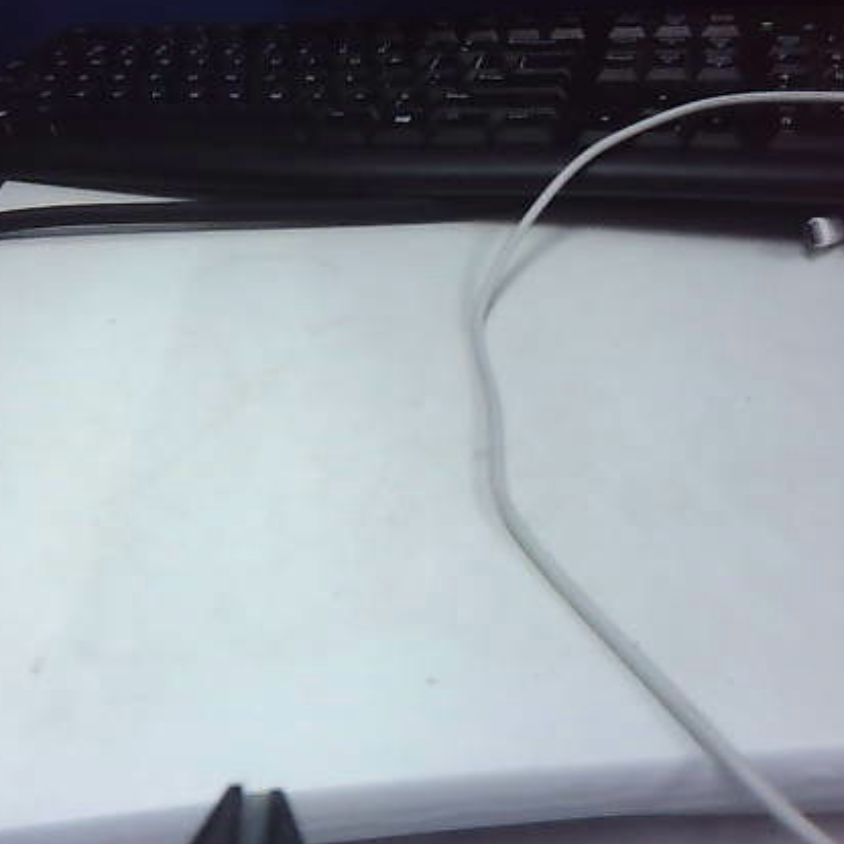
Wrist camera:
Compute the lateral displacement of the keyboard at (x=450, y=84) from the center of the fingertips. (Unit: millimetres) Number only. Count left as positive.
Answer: -49
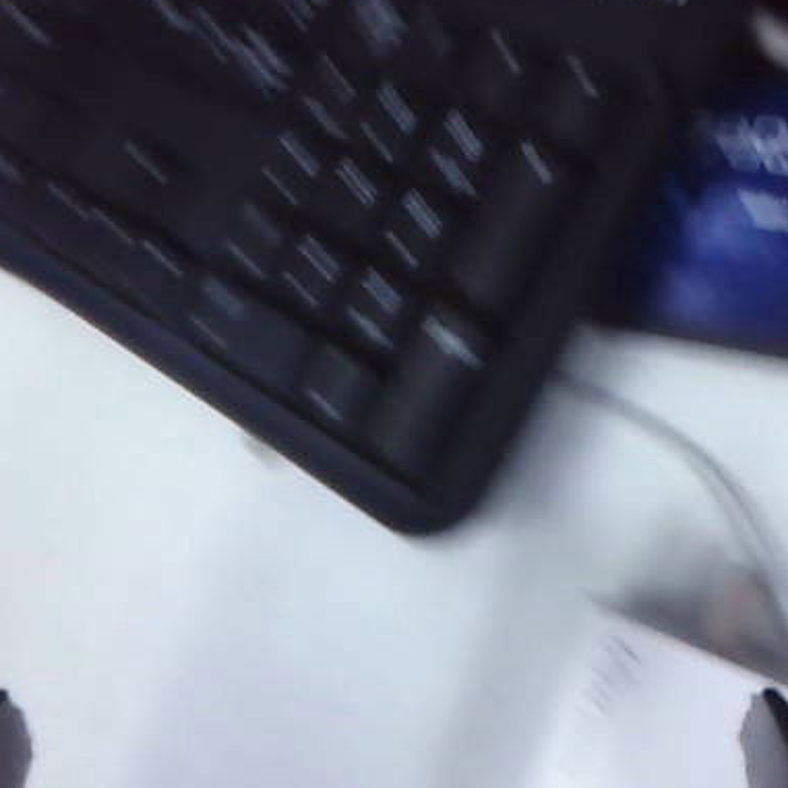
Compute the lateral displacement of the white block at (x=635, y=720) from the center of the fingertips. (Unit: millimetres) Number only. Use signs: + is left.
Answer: -38
